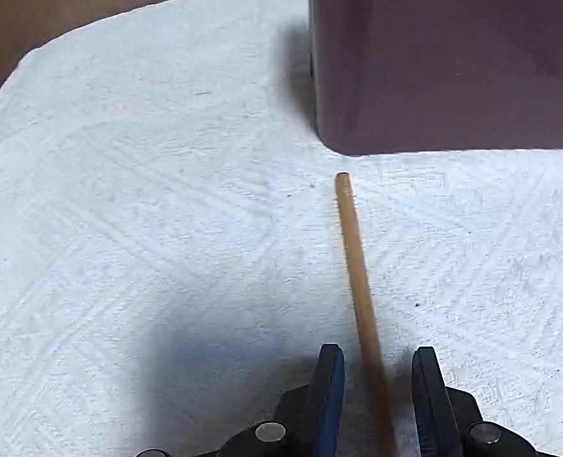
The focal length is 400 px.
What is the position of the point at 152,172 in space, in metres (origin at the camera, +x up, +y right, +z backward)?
(0.026, -0.062, -0.180)

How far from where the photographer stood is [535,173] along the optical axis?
0.159m

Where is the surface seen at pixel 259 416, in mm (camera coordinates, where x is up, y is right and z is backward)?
(-60, -9, -118)

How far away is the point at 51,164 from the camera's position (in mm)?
193

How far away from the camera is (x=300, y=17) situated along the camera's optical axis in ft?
0.819

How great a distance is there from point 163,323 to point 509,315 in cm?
12.8

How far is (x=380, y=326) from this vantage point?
0.130 metres

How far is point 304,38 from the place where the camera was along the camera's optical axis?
232mm

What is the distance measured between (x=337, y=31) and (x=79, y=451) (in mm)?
176

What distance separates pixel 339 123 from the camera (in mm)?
162

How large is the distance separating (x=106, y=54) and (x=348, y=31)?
21.0cm

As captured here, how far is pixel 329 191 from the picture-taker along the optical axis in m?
0.163

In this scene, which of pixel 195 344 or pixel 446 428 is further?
pixel 195 344

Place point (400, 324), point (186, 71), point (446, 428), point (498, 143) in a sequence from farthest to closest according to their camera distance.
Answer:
point (186, 71)
point (498, 143)
point (400, 324)
point (446, 428)

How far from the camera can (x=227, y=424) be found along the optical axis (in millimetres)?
118

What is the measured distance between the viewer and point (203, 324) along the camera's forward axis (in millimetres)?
138

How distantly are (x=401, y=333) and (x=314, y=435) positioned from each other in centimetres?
6.2

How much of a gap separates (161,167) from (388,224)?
0.352ft

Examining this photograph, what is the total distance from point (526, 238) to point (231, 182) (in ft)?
0.419

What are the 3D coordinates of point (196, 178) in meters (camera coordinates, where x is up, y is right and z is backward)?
(0.022, -0.039, -0.175)

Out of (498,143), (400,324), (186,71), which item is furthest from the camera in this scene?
(186,71)

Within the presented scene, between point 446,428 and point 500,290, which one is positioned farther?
point 500,290
